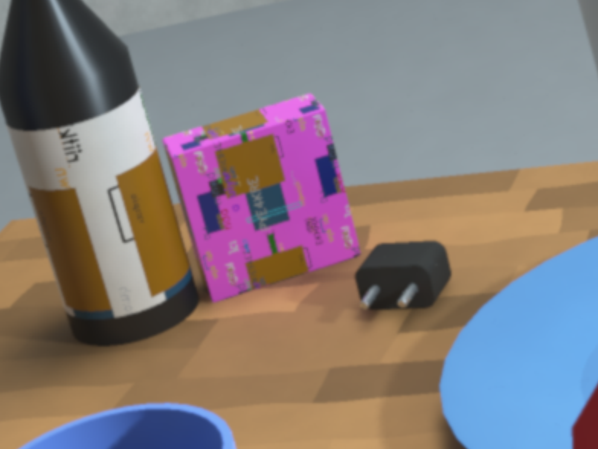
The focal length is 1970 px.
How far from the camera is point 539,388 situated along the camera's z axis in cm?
80.0

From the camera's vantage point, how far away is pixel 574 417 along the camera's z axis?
0.777 metres

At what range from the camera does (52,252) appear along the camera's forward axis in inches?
37.53

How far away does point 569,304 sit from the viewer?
858mm

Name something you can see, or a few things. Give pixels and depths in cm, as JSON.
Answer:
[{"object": "box", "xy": [263, 196], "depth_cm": 96.4}, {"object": "plug", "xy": [403, 275], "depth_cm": 91.0}, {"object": "bottle", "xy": [89, 158], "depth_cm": 92.1}]

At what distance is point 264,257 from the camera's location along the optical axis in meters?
0.975

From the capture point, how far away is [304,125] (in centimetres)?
95.7
